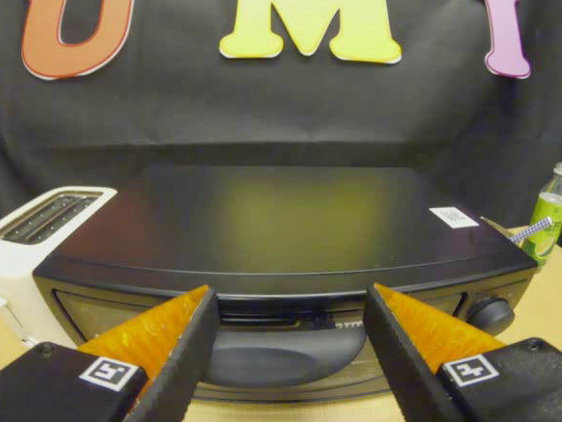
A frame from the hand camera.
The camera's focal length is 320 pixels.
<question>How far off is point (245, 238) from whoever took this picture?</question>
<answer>Its depth is about 20.0 centimetres.</answer>
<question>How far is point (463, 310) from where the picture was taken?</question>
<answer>Point (463, 310) sits about 16.3 centimetres away.</answer>
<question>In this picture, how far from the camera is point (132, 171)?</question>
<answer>52.5 centimetres from the camera.</answer>
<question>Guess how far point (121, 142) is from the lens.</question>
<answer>Maybe 50.3 centimetres.</answer>
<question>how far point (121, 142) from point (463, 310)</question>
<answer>It comes to 56.4 centimetres.</answer>
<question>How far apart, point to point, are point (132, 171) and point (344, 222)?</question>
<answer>They're about 44.6 centimetres apart.</answer>
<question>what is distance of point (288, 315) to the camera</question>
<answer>Point (288, 315) sits about 15.0 centimetres away.</answer>
